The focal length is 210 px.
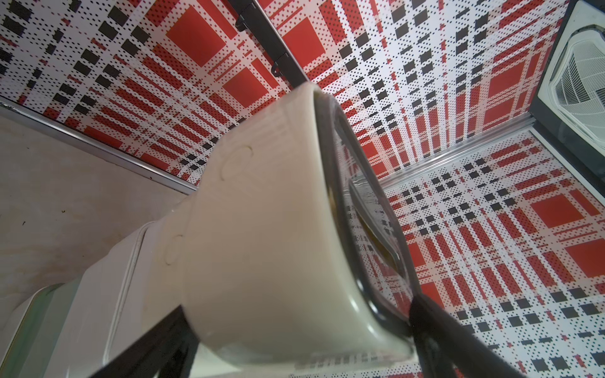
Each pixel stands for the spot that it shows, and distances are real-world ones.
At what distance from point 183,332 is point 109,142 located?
64.2cm

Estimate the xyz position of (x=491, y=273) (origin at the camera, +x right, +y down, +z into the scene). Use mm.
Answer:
(493, 214, 561)

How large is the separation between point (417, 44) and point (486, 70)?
215mm

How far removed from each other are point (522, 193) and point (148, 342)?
2.745 ft

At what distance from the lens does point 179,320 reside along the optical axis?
0.08 metres

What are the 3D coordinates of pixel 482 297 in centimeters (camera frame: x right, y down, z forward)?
(46.3, 26.9, 55.4)

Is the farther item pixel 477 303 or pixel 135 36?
pixel 477 303

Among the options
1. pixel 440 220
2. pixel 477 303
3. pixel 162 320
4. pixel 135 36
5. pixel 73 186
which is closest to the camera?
pixel 162 320

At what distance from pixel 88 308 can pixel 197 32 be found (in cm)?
38.5

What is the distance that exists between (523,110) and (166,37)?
912mm

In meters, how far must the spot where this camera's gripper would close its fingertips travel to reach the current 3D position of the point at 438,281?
0.68

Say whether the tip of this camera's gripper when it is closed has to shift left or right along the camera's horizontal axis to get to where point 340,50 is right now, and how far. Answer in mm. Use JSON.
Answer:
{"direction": "right", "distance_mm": 67}

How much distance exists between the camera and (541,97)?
0.58m

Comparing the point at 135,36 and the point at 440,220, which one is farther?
the point at 440,220

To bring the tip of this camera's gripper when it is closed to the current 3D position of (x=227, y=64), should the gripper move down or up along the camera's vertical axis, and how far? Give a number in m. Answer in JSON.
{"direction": "up", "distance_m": 0.271}

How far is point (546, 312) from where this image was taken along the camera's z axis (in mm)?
486

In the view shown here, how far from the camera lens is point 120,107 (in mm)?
457

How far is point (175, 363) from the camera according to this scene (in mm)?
78

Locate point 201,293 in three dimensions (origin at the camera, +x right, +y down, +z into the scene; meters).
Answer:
(-0.037, 0.035, 0.076)

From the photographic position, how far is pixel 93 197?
435 millimetres

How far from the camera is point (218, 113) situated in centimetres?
49.9

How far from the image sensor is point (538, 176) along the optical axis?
1.922ft

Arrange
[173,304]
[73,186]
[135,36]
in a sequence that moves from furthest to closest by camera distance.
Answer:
1. [73,186]
2. [135,36]
3. [173,304]

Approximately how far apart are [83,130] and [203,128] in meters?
0.26

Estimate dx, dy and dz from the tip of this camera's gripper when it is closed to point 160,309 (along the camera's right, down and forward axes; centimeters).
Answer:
(-8.2, 1.5, 2.5)

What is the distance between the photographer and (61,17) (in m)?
0.32

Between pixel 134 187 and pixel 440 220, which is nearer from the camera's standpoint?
pixel 134 187
